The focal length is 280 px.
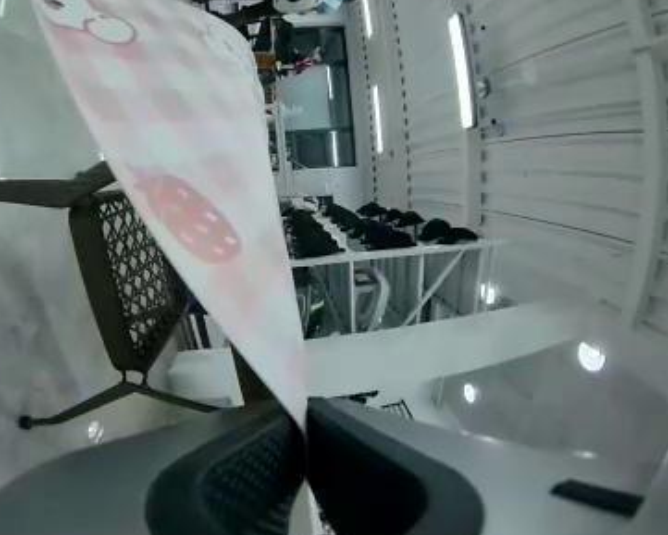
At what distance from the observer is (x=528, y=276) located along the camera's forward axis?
263.0 centimetres

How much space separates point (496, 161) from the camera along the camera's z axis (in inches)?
112.35

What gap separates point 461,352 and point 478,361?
0.102 m

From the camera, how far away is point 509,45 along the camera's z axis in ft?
7.081

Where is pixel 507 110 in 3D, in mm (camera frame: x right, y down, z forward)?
(1854, -1618, 2498)

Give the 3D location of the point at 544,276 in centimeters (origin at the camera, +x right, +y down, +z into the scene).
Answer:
(203.0, 9.2, 240.4)

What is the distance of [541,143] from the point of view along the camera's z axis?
2.195 m

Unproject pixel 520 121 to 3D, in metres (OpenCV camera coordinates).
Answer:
(1.894, -1.431, 2.374)

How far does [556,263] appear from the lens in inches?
89.06

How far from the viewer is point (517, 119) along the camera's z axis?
2.414 metres

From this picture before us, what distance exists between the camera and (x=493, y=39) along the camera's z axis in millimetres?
2333

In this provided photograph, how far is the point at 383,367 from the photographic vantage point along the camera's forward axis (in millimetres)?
1376

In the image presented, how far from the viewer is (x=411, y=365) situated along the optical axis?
4.558 ft
